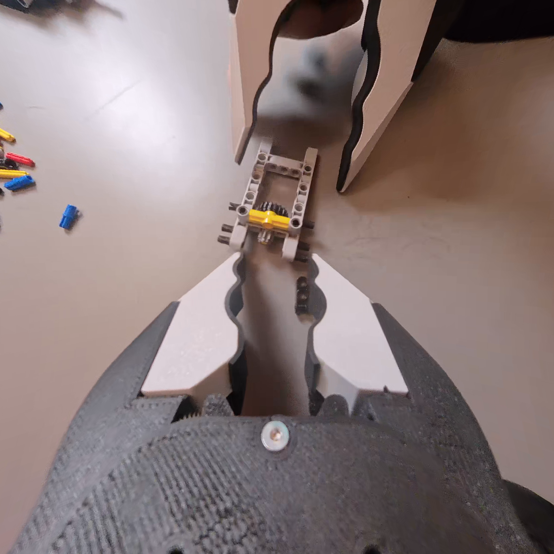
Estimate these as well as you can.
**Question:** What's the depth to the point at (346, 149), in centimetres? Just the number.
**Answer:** 14.6

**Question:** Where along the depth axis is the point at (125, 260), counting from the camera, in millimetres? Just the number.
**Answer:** 152

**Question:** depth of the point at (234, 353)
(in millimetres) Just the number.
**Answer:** 72

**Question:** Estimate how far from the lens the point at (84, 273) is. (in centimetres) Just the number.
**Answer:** 14.9

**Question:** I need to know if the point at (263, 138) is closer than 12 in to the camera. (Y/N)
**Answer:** Y

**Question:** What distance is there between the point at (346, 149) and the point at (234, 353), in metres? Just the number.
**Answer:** 0.139

